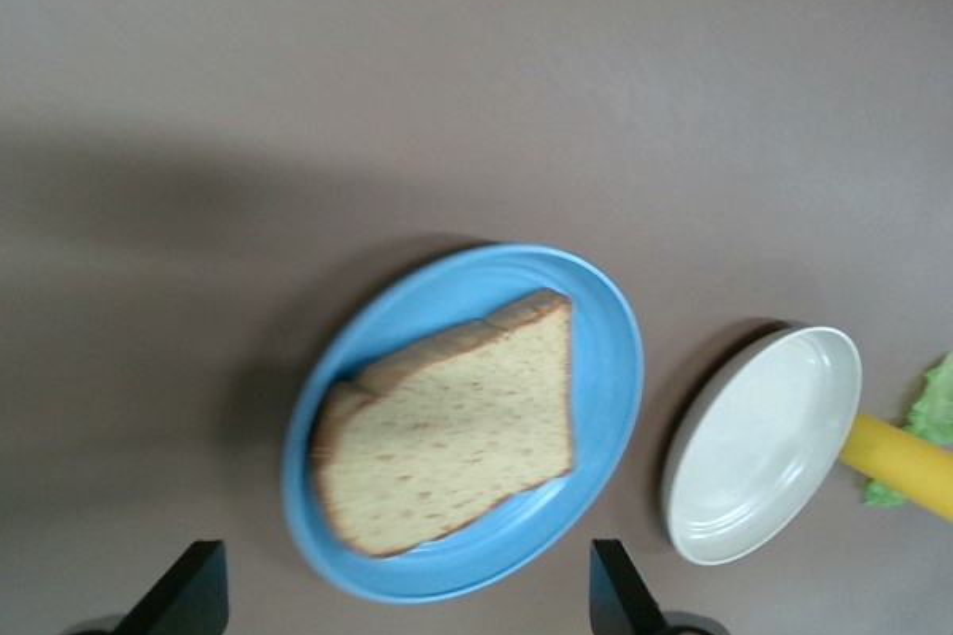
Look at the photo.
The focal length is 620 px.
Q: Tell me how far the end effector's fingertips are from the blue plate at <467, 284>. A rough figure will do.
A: The blue plate at <467, 284> is 0.15 m away.
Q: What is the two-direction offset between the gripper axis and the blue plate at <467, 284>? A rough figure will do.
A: It's 0.02 m to the right and 0.07 m up.
